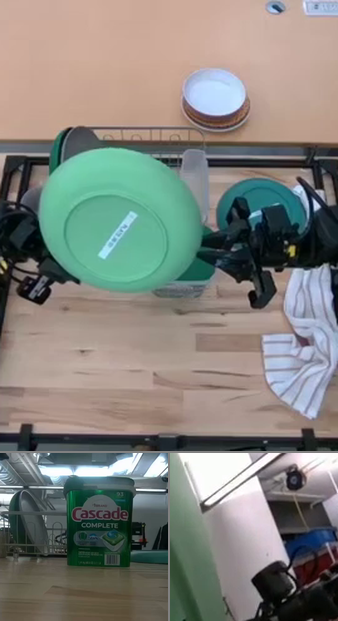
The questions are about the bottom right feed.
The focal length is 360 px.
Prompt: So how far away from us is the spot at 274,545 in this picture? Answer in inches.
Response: 107.4

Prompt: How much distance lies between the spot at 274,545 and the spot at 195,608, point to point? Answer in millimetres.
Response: 2669

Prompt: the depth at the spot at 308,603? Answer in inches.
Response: 19.3

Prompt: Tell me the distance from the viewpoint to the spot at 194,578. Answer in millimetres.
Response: 63

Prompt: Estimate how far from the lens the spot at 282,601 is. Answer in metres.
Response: 0.515

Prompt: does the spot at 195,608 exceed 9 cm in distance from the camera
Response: No.

